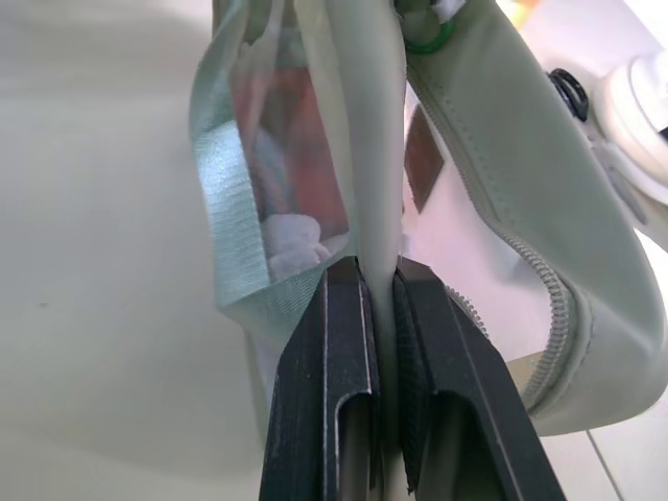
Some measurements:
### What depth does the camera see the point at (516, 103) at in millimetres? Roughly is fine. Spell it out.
One hundred nine millimetres

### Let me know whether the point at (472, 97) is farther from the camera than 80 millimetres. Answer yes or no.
Yes

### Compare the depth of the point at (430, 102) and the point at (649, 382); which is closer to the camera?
The point at (649, 382)

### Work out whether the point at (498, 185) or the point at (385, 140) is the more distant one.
The point at (498, 185)

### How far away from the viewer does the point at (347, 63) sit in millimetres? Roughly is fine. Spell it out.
Ninety-two millimetres

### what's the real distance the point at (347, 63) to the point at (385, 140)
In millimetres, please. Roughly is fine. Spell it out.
Twenty-one millimetres

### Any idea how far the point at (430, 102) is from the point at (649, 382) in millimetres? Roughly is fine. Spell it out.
Ninety-one millimetres

